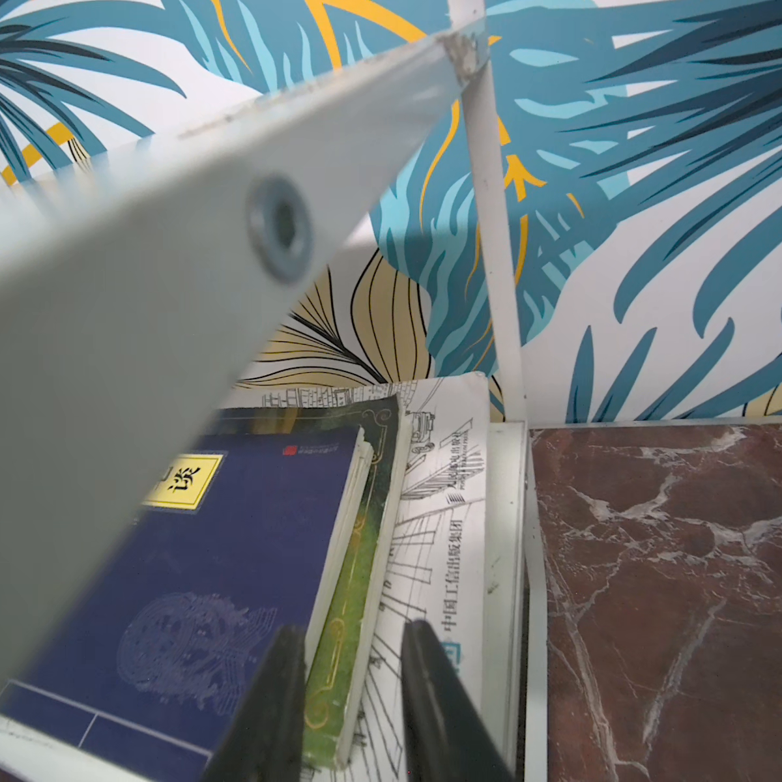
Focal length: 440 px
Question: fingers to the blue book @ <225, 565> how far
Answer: 105 mm

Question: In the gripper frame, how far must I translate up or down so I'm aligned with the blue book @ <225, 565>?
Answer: 57 mm down

